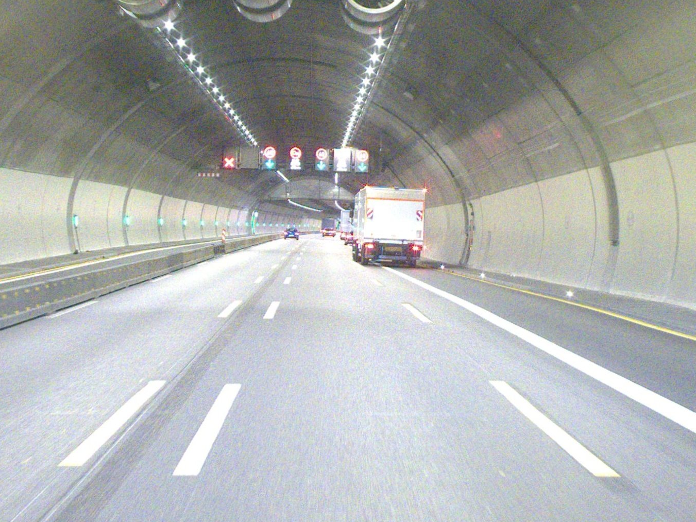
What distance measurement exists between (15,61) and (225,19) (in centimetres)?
1275

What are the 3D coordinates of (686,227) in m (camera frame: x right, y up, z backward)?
(6.66, 0.66, -34.68)

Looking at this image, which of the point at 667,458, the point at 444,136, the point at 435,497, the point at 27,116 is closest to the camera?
the point at 435,497

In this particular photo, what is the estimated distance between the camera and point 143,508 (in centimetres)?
931

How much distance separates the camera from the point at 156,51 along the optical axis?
5782cm

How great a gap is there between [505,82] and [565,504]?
4144 cm

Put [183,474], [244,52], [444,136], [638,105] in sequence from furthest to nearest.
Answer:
[444,136] > [244,52] > [638,105] > [183,474]

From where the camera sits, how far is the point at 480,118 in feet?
204

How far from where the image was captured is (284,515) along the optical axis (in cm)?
924

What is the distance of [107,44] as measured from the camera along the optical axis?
51.1 m

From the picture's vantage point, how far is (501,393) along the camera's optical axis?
52.2 ft

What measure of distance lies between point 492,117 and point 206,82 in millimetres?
17902

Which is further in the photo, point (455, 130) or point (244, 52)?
point (455, 130)

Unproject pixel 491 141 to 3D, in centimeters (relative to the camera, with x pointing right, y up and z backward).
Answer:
(522, 433, -6420)

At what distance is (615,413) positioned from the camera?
1442 centimetres

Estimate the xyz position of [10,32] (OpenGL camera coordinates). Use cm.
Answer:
(-786, 528, -4102)

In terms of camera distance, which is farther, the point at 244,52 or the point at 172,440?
the point at 244,52

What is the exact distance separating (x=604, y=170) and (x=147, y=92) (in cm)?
2662

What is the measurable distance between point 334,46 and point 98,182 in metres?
13.5

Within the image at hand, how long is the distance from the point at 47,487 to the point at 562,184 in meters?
43.0

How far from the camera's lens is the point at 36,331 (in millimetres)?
24460

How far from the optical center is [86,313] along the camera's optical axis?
29028 mm

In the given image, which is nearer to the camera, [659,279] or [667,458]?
[667,458]
